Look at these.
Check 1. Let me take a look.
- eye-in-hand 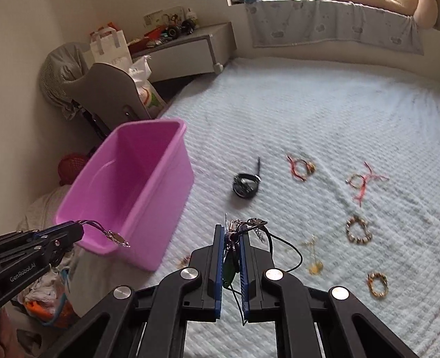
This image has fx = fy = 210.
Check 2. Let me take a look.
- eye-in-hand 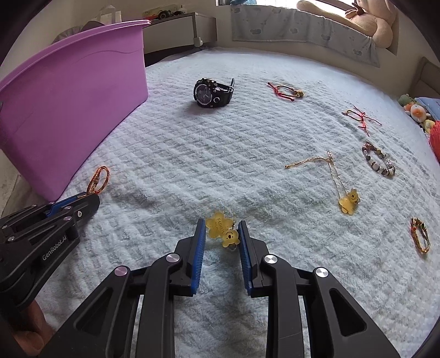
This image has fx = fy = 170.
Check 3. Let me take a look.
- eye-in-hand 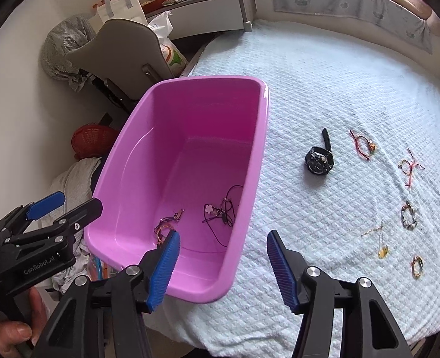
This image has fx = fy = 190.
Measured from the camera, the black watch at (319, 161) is 0.358 m away.
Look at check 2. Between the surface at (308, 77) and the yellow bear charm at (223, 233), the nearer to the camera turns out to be the yellow bear charm at (223, 233).
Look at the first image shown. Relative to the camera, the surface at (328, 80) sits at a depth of 0.862 m.
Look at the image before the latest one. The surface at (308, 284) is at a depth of 0.061 m.
